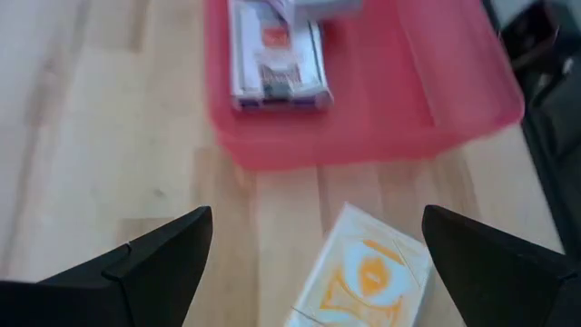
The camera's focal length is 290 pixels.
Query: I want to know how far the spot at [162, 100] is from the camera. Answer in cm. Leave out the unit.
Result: 21.9
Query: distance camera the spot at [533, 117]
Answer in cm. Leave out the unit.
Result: 27.2
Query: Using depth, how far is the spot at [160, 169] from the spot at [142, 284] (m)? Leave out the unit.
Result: 0.148
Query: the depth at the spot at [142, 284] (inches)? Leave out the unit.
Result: 2.6
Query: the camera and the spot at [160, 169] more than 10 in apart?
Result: Nope
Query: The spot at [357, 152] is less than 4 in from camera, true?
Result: Nope
